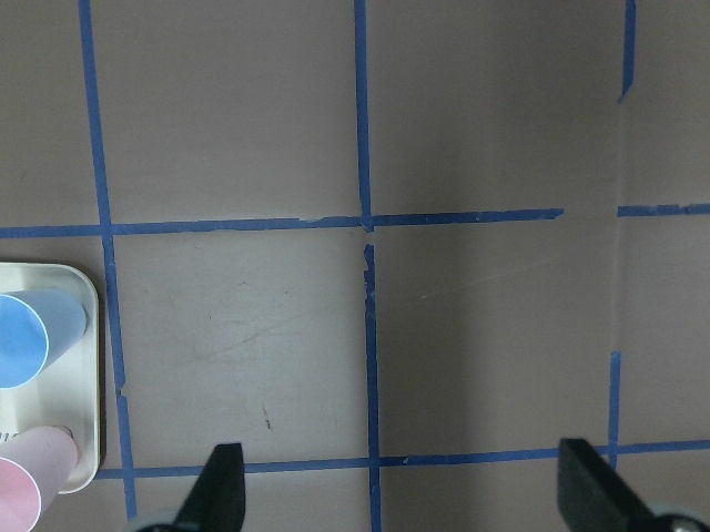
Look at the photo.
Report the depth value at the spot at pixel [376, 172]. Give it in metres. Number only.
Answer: 0.473
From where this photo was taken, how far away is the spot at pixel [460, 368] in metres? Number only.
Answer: 0.500
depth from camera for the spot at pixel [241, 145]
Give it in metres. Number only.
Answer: 0.465
